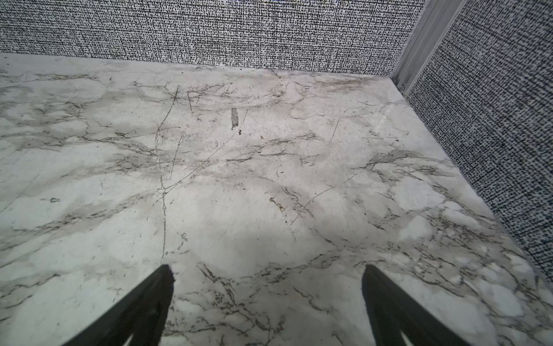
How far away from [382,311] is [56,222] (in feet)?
0.840

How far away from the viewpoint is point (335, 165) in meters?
0.236

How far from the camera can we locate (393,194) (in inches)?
8.43

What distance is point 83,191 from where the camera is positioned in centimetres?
19.4

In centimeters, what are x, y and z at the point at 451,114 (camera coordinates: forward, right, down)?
(32.7, 31.1, -8.3)

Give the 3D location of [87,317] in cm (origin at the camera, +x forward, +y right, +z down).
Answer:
(13.5, -12.7, 10.0)

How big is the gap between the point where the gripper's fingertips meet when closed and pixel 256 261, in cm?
7.5

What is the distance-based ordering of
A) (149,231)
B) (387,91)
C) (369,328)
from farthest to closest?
(387,91)
(149,231)
(369,328)

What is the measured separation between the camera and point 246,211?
0.628 feet

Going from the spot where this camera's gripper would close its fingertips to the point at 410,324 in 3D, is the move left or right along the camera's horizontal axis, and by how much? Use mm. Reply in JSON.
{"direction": "right", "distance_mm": 48}

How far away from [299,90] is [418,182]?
0.709ft

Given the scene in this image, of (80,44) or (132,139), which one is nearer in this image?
(132,139)

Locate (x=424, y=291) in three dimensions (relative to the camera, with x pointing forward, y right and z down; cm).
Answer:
(15.8, 12.8, 9.6)

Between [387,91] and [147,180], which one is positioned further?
[387,91]

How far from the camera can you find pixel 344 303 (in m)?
0.150

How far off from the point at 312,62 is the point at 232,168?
310 millimetres

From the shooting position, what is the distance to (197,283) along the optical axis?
0.152 m

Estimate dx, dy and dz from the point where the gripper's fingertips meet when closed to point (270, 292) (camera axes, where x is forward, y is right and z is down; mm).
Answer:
(57, 2, 42)

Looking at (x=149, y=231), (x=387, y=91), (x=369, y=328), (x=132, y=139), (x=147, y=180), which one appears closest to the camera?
(x=369, y=328)

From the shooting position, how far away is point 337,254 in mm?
172

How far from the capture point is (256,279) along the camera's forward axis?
156 millimetres

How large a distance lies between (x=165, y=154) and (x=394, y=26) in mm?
449

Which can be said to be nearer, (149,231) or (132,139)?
(149,231)

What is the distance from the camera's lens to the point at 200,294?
5.82 inches

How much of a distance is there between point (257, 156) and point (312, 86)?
0.611 ft

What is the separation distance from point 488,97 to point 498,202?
0.452 ft

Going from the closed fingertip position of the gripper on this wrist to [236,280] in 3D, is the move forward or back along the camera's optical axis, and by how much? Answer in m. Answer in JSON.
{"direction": "forward", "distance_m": 0.061}
